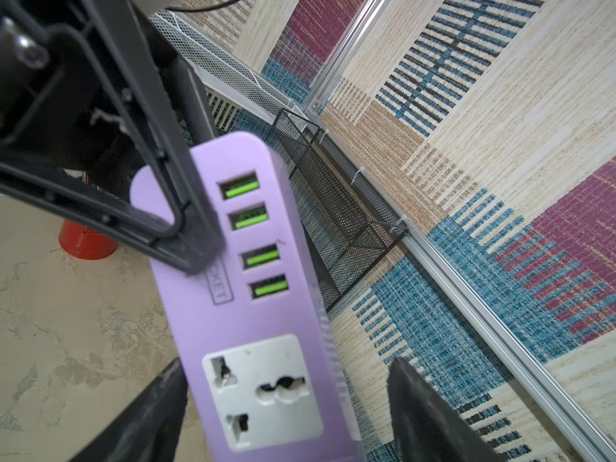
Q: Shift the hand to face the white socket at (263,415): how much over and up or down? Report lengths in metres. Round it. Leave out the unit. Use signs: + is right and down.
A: -0.01, +0.00
